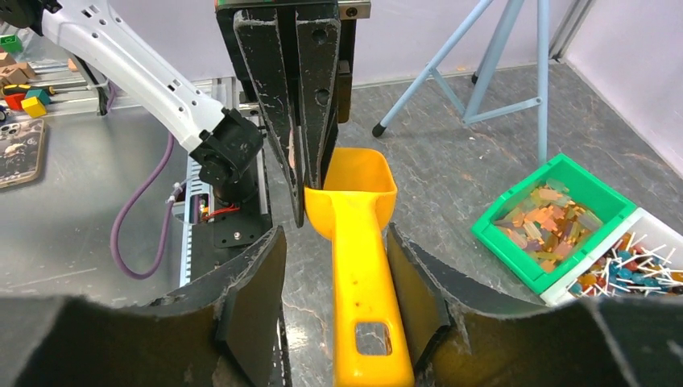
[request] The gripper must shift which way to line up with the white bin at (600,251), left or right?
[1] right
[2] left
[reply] [1] right
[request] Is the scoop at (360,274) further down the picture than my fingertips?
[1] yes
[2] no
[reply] [1] yes
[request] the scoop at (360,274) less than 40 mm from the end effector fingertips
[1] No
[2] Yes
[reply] [2] Yes
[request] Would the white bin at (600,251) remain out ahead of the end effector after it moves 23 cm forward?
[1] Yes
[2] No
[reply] [2] No
